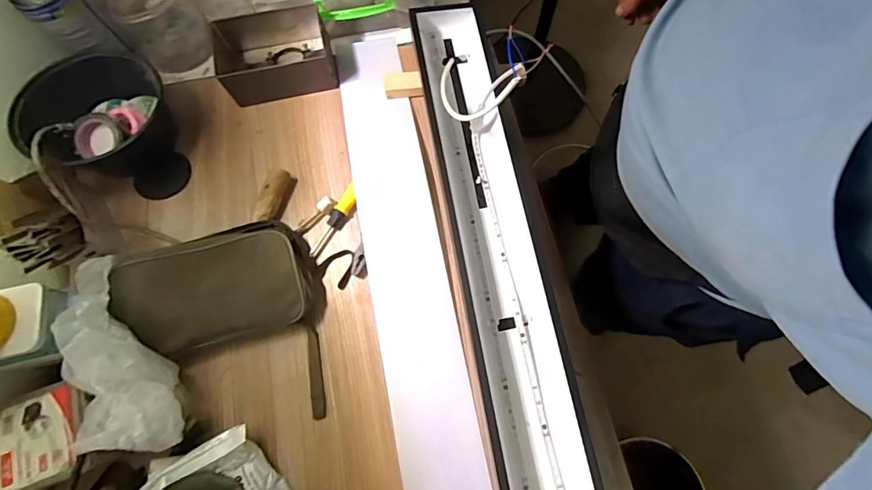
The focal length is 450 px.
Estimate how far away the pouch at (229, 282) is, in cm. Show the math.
Edge pixels: (115, 318), (315, 265)
Physical size ≈ 24.0 cm
Size in the image = √((315 − 115)² + (318 − 265)²) = 207 px
Depth = focal length × physical size / size in the image = 450 × 24.0 / 207 = 52.2 cm
